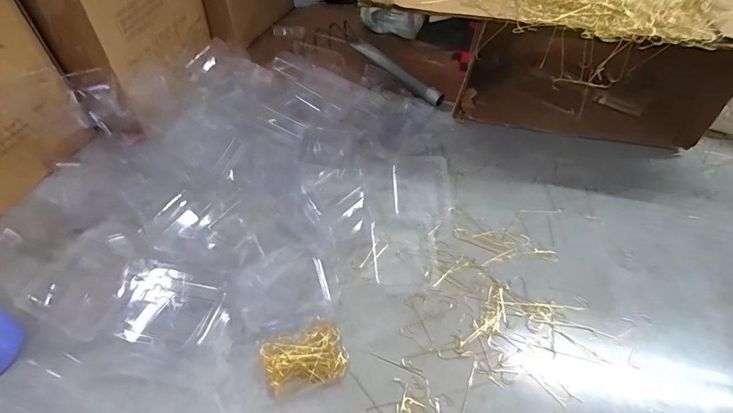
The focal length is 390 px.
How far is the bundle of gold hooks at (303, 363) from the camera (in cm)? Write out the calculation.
Edges: (263, 375), (344, 347)
Real span ≈ 7.7 cm
Span in pixels = √((344 - 263)² + (375 - 347)²) = 86 px
Depth = focal length × real span / span in pixels = 390 × 7.7 / 86 = 34.9 cm
